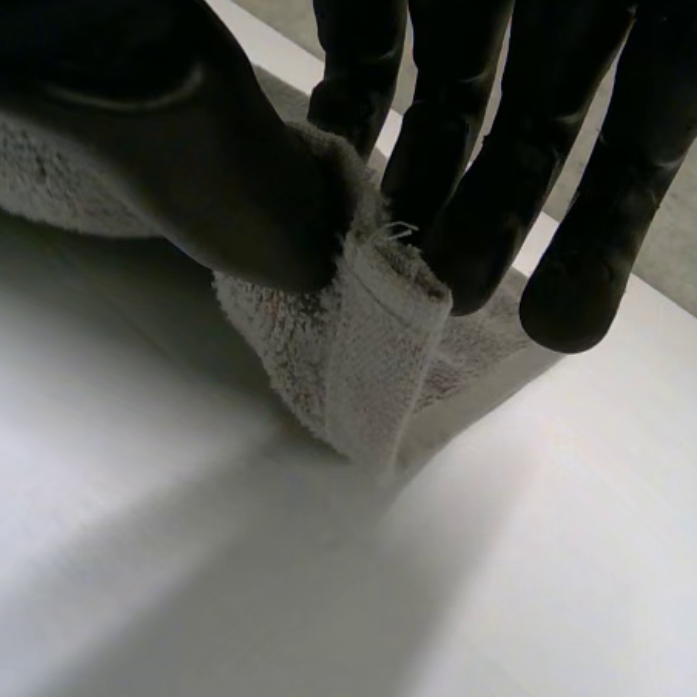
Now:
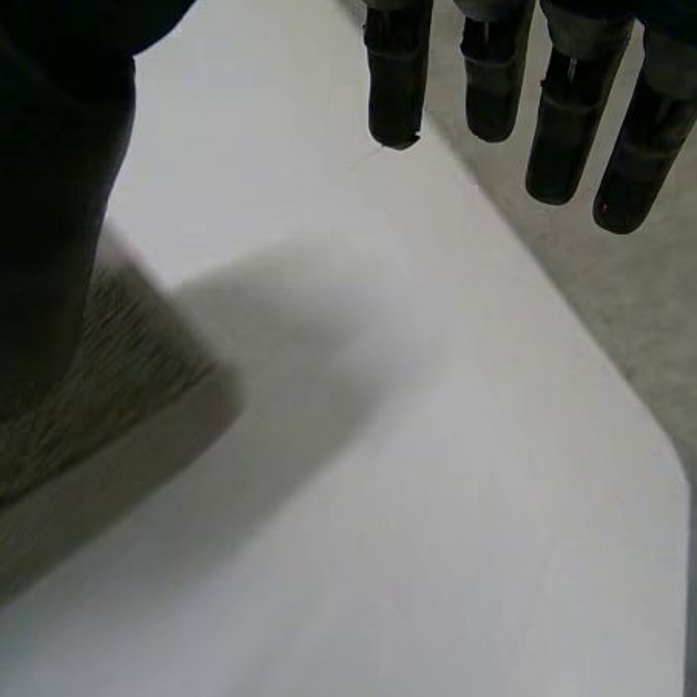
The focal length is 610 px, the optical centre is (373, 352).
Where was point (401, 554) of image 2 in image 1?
out of view
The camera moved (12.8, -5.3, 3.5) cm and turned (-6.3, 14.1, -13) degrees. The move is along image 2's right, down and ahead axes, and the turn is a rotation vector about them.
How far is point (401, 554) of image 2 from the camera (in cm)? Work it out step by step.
Match in image 1: out of view, so can't triangulate
Estimated depth ≈ 41.5 cm
